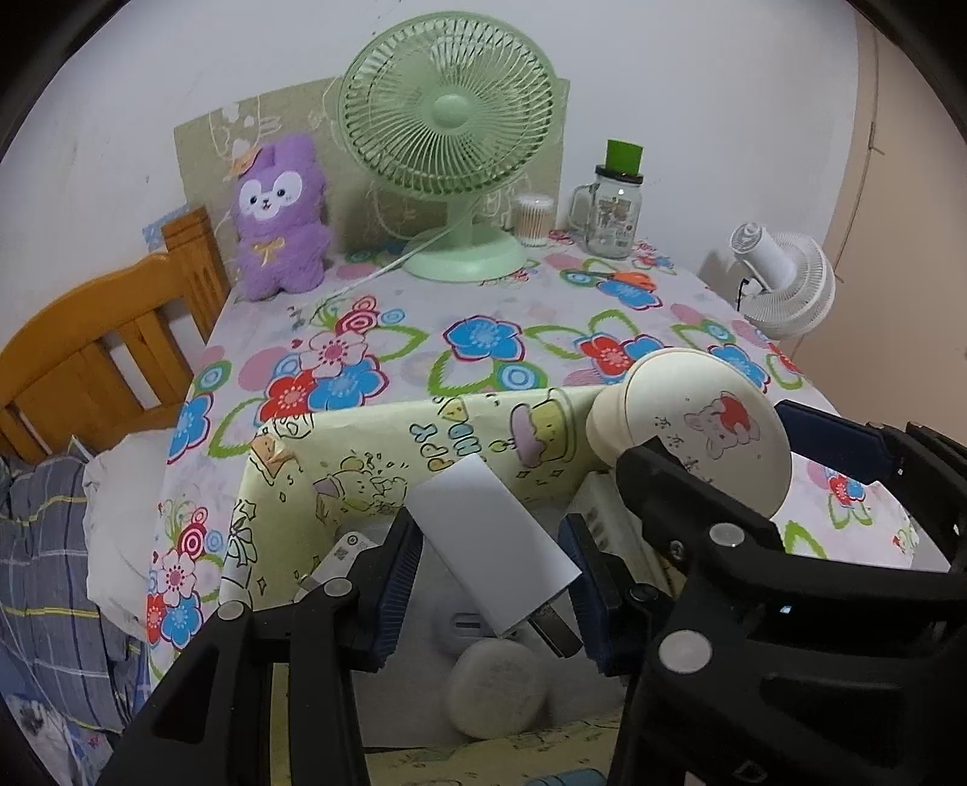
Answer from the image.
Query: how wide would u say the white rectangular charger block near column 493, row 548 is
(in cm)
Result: 2.5
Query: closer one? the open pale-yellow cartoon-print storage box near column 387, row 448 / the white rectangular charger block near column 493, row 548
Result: white rectangular charger block
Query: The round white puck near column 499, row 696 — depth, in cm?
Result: 13.4
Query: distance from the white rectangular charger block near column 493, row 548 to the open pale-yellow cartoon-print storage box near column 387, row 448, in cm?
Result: 8.7
